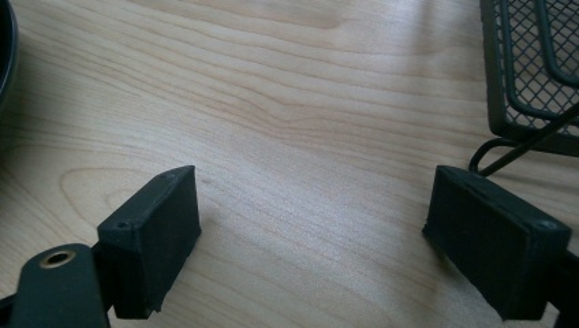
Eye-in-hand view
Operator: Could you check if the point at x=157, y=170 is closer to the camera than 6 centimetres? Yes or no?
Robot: no
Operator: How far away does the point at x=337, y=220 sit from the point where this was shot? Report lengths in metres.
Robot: That's 0.102 metres.
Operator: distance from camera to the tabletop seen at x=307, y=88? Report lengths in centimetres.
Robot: About 13.1 centimetres.
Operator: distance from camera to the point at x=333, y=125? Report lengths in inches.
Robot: 4.8 inches or so.
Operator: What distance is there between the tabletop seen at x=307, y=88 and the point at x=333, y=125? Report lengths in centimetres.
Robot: Best guess: 2.2 centimetres.
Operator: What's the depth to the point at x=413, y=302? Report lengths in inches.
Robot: Approximately 3.5 inches.
